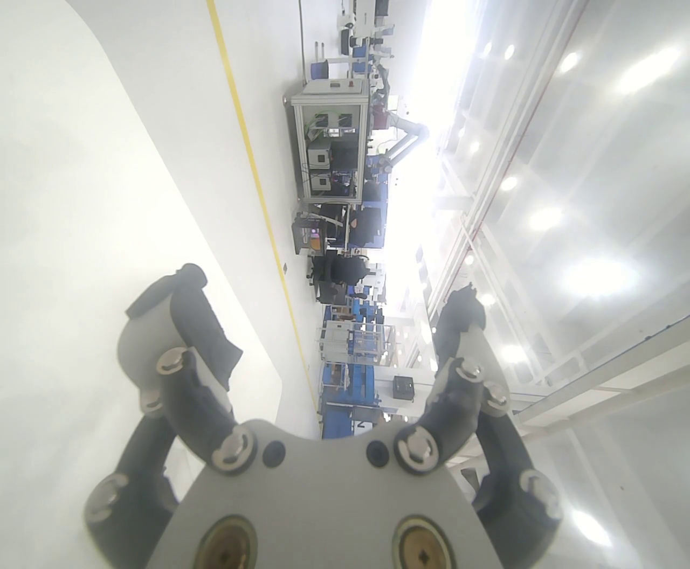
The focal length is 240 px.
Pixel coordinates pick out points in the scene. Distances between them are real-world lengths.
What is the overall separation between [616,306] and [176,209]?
470.8 centimetres

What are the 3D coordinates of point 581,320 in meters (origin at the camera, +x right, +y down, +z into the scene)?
(3.826, 0.586, 3.690)

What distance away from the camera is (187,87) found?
3.952ft

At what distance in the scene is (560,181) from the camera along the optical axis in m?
3.948

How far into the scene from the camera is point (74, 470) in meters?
0.238

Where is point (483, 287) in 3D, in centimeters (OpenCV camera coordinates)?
(362.0, 11.4, 573.1)

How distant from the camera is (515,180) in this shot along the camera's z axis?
4.928 metres

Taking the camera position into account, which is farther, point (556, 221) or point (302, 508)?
point (556, 221)

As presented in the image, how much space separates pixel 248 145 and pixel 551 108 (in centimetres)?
553.2

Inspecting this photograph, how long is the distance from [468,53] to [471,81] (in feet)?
1.827

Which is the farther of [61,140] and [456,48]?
[456,48]

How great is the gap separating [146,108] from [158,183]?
1.035 meters

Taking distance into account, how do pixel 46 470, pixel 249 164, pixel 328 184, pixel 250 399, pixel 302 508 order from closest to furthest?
pixel 302 508, pixel 46 470, pixel 250 399, pixel 249 164, pixel 328 184

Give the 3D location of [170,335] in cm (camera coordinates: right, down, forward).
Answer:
(-6.0, 2.0, 8.9)

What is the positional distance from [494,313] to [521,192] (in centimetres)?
259.6

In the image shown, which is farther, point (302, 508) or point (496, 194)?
point (496, 194)

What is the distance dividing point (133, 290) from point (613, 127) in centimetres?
522.1

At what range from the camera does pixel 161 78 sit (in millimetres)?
1064

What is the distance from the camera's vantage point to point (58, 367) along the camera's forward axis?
228 millimetres

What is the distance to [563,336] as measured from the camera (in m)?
3.952

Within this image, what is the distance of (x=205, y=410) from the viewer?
0.075m

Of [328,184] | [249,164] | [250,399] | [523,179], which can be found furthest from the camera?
[523,179]

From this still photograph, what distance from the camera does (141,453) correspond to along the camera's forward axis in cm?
7.9
